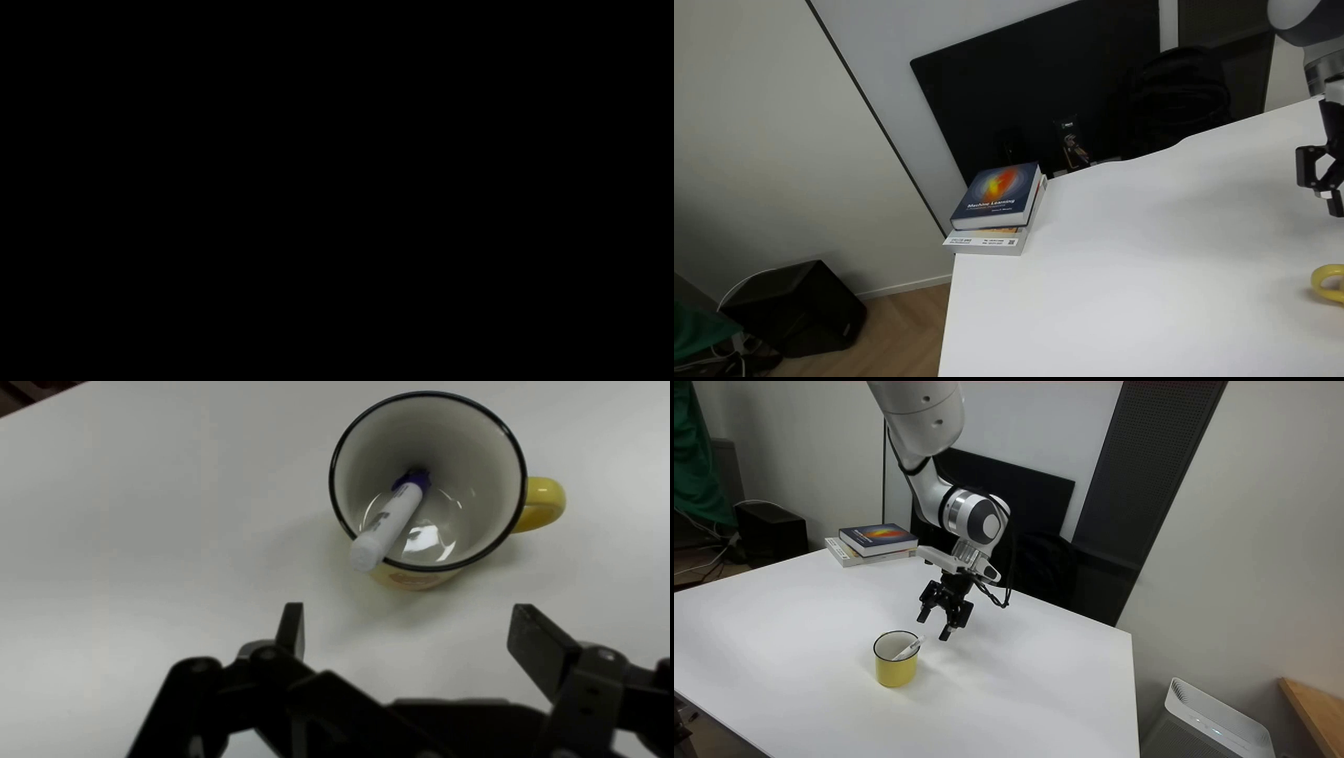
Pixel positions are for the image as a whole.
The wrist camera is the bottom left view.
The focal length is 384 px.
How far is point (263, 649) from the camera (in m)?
0.116
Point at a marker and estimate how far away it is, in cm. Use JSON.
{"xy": [390, 520], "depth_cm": 18.4}
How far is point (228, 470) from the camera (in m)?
0.299
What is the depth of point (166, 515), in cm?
29.6
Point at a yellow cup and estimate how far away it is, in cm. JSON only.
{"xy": [476, 469], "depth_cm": 22.2}
